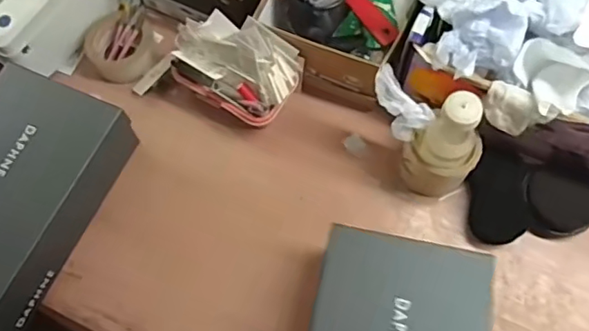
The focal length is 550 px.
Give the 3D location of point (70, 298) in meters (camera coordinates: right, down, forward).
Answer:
(-0.279, 0.165, 0.685)

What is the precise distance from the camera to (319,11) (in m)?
0.751

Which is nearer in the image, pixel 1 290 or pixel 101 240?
pixel 1 290

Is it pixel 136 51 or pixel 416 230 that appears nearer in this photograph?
pixel 416 230

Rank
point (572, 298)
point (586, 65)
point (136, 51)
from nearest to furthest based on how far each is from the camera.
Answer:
point (586, 65), point (572, 298), point (136, 51)

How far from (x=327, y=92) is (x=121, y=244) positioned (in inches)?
13.65

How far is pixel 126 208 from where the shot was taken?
2.401 ft

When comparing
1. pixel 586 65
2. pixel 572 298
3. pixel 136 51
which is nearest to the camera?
pixel 586 65

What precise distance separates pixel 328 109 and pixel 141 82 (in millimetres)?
275

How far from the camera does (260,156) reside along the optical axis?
2.471ft

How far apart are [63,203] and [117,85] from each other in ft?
0.736

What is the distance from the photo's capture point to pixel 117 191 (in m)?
0.743

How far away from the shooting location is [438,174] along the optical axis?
0.683 m

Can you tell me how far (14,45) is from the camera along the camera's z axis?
721 millimetres

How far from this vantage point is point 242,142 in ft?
2.495

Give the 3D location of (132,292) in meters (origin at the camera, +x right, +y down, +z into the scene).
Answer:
(-0.204, 0.159, 0.694)

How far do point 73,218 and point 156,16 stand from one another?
1.119 feet

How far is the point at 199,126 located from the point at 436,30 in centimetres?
34.0

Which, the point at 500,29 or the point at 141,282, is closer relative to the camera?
the point at 500,29

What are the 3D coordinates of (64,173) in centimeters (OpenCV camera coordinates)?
(-27.8, 0.9, 65.9)

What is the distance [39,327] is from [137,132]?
2.663 feet

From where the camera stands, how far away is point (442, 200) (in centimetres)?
72.7

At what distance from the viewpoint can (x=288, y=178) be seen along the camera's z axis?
73.9cm
